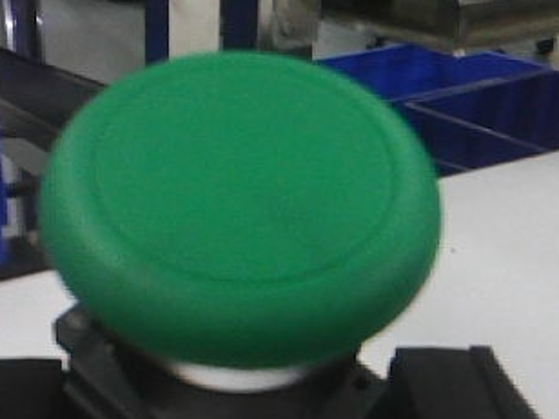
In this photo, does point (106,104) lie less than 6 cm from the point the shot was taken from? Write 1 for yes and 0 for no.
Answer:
0
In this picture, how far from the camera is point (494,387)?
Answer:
The image puts point (494,387) at a depth of 11 cm.
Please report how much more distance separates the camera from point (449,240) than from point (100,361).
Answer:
With point (100,361) set to zero depth, point (449,240) sits at 41 cm.
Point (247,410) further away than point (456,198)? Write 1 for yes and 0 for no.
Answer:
0
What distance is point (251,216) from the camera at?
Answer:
Point (251,216) has a depth from the camera of 9 cm.
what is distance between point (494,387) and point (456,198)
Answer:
The distance separating point (494,387) and point (456,198) is roughly 46 cm.
